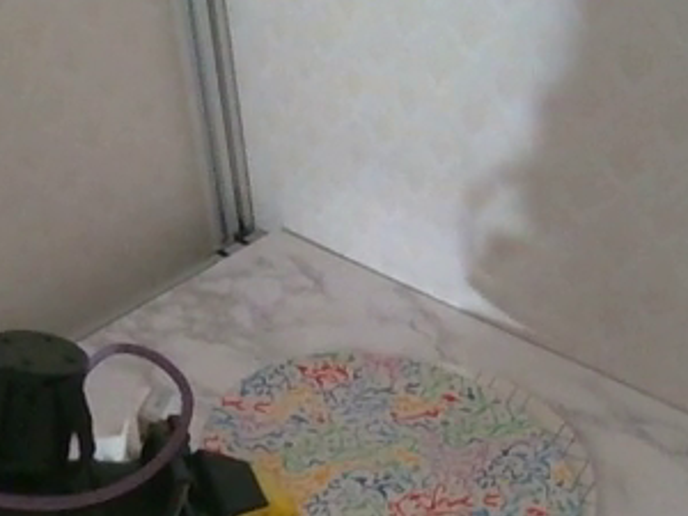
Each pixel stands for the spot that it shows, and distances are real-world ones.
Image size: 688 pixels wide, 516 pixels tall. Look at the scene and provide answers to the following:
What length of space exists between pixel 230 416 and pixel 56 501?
9.47 inches

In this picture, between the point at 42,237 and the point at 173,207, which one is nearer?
the point at 42,237

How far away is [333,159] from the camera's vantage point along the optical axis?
86.6 cm

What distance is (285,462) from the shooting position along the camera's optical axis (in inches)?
25.62

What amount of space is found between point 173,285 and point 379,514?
0.437 meters

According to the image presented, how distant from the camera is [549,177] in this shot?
2.290 ft

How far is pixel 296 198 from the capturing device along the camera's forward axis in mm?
938

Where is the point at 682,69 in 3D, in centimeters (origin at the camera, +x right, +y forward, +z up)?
(20.5, 58.8, 11.5)

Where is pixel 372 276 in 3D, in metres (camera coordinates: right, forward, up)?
(0.026, 0.885, -0.018)

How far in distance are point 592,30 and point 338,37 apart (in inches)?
9.51

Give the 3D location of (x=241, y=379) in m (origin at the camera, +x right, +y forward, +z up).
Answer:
(-0.083, 0.721, -0.098)

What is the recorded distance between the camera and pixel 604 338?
0.733 meters

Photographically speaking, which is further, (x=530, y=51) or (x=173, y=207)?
(x=173, y=207)

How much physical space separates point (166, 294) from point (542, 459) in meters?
0.402

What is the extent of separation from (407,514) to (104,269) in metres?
0.449

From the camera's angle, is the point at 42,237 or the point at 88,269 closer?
the point at 42,237

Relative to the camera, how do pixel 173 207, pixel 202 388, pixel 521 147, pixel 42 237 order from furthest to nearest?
1. pixel 173 207
2. pixel 42 237
3. pixel 202 388
4. pixel 521 147

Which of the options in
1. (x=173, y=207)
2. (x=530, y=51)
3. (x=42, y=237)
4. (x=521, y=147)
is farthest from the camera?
(x=173, y=207)

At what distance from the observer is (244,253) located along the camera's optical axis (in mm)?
933

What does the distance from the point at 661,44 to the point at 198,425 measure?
43.2 cm

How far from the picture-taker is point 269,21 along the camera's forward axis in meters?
0.842

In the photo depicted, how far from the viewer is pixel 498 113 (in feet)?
2.306

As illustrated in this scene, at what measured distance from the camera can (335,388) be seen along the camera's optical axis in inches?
28.17
